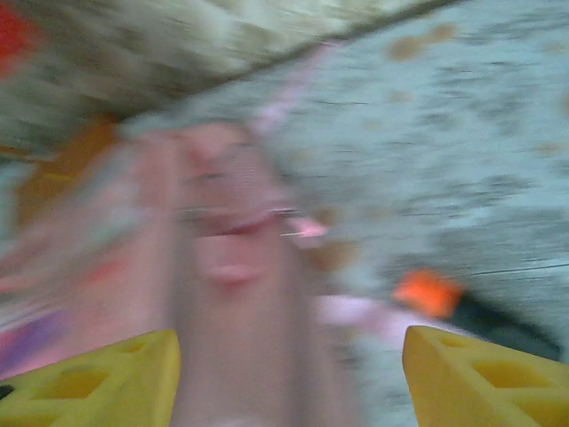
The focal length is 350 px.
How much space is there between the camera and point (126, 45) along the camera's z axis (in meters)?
0.446

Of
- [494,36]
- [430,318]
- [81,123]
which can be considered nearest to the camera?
[430,318]

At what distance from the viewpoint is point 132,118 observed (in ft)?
1.738

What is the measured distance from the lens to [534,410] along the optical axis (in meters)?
0.059

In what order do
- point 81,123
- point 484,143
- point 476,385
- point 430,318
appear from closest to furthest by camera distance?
point 476,385
point 430,318
point 484,143
point 81,123

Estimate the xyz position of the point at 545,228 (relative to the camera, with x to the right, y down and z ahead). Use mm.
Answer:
(190, 11, 252)

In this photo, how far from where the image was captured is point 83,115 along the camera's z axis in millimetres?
552

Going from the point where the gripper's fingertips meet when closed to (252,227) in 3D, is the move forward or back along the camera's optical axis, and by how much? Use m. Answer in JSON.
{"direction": "forward", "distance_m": 0.175}

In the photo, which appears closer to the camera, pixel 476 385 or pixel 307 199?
pixel 476 385

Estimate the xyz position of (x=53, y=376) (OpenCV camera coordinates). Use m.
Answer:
(-0.046, 0.032, 0.068)

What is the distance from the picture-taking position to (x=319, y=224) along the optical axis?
1.070ft

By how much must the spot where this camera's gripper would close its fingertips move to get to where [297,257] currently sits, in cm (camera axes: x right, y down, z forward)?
(0.6, -0.2, 16.7)

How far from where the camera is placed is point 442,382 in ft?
0.238

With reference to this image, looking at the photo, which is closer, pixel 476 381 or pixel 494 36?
pixel 476 381

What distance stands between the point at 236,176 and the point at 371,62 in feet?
0.689

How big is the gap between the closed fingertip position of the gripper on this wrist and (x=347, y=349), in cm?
19.6

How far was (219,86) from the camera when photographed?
0.477 meters

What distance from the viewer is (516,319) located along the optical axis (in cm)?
23.4

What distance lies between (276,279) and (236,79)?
325mm

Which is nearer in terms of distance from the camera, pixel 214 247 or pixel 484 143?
pixel 214 247

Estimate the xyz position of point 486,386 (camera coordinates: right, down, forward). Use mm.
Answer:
(36, 31, 61)

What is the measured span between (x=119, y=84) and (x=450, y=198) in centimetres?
46.9

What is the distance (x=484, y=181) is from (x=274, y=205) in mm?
174

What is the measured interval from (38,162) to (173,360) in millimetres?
619

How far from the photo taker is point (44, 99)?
0.522 m

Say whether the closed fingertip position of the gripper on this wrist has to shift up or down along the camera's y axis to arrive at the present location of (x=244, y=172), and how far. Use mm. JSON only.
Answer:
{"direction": "up", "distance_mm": 72}
